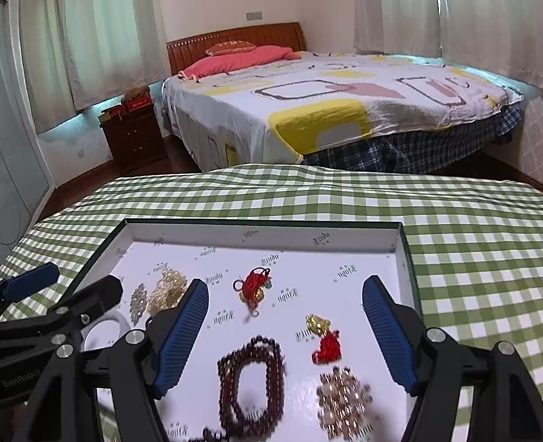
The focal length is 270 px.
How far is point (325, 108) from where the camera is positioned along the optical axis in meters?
0.464

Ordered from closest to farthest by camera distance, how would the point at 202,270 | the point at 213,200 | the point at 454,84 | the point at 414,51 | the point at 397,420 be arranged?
the point at 397,420, the point at 202,270, the point at 213,200, the point at 454,84, the point at 414,51

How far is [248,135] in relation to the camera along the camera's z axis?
51.5 cm

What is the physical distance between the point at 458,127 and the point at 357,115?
1.520ft

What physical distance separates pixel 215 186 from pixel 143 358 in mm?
349

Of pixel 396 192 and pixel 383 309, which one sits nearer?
pixel 383 309

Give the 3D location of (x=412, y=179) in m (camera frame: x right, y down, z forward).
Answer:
(0.222, -0.065, 0.375)

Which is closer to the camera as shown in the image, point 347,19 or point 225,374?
point 225,374

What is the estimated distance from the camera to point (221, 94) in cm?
71.1

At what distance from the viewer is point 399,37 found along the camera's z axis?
4.197 ft

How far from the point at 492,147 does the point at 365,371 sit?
163.2cm

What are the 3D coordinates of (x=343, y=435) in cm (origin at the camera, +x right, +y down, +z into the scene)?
(4.3, 13.5, 12.2)

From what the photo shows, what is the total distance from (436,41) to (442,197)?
1.538 meters

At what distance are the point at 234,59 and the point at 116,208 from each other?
1.792 metres

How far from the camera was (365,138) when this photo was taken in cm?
50.5

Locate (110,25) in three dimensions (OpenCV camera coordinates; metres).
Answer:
(-1.369, -1.599, 1.449)

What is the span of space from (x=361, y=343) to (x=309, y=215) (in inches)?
6.39

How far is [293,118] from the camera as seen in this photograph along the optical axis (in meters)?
0.446

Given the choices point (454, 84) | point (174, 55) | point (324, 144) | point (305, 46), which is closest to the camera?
point (324, 144)

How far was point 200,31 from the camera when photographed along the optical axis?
190.4 centimetres

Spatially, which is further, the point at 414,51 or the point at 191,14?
the point at 191,14

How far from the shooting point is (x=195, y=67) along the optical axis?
1.780 meters

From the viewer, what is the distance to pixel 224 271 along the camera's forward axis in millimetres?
260
